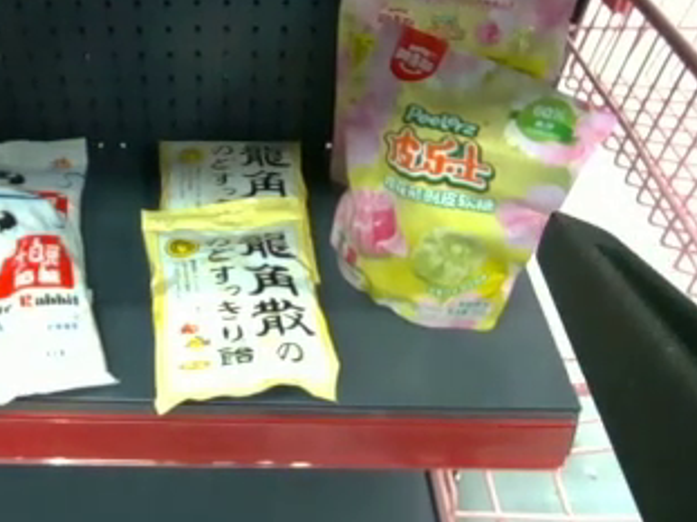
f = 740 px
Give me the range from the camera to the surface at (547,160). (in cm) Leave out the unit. 41
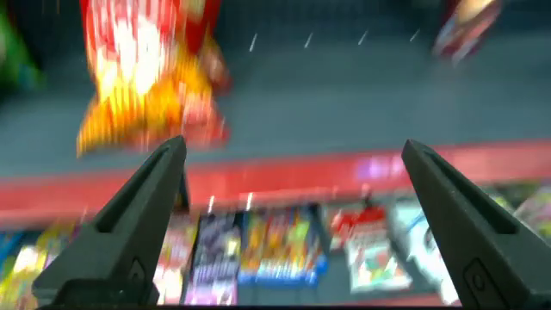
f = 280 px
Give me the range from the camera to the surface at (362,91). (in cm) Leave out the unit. 32
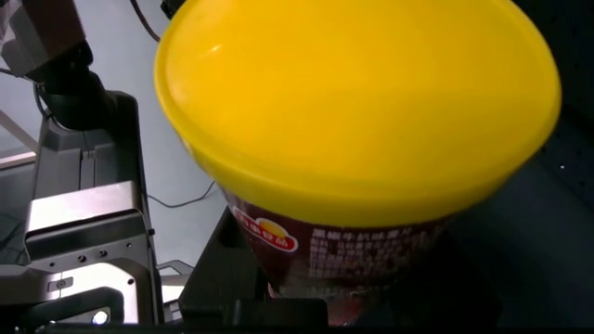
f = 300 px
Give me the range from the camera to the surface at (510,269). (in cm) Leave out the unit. 28
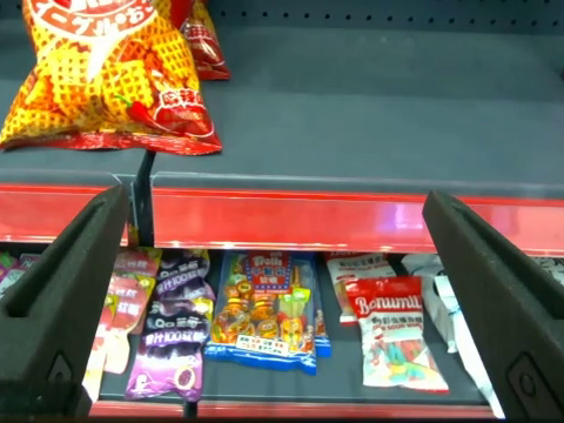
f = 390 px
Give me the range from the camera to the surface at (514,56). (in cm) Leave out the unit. 38
